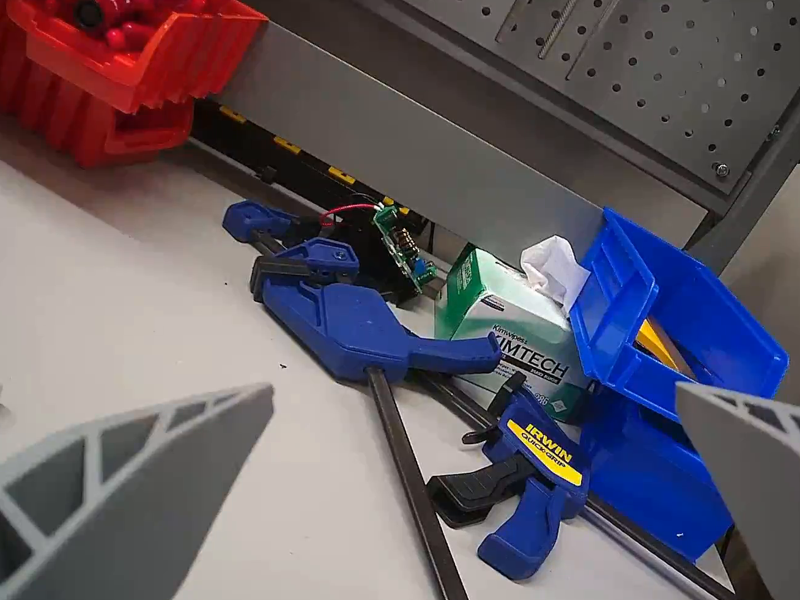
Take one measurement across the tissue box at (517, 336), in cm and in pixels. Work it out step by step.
Real size ~ 8.6 cm
Edge pixels: (488, 393), (539, 293)
Apparent size = sqrt((539 - 488)**2 + (393 - 293)**2) = 112 px
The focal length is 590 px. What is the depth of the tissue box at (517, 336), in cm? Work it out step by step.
Depth = focal length * real size / apparent size = 590 * 8.6 / 112 = 45.3 cm
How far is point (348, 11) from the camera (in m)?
0.53
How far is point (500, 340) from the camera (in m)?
0.45
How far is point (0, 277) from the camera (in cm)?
28.6
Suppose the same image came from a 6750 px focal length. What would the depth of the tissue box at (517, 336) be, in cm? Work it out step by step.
Depth = focal length * real size / apparent size = 6750 * 8.6 / 112 = 518.3 cm
